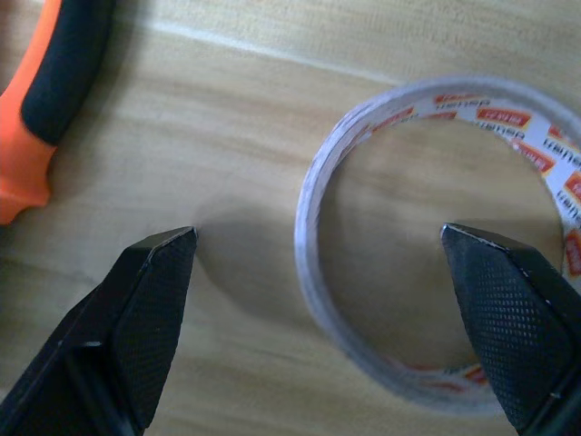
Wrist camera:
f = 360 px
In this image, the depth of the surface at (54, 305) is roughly 0.11 meters.
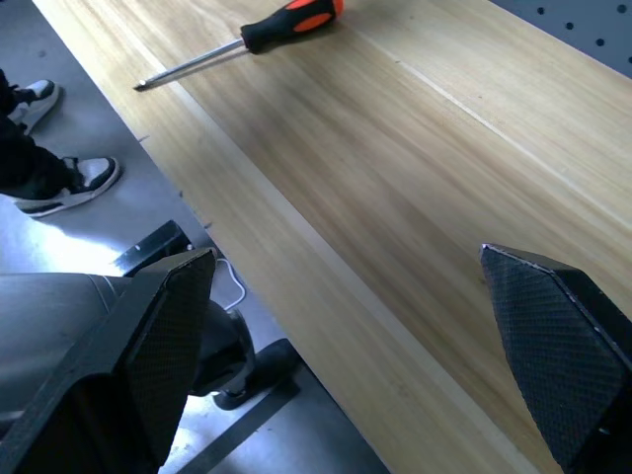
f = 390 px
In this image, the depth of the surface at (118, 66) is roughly 0.36 meters.
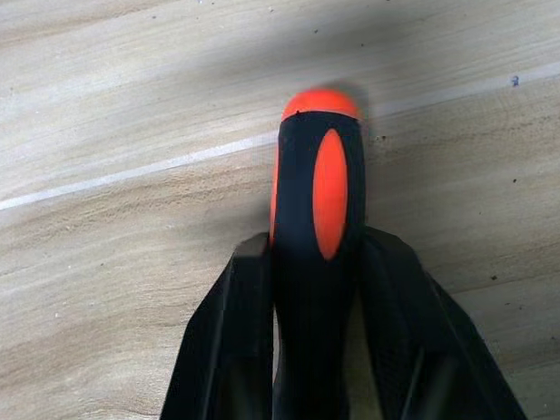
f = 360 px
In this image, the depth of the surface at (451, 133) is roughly 0.11 meters.
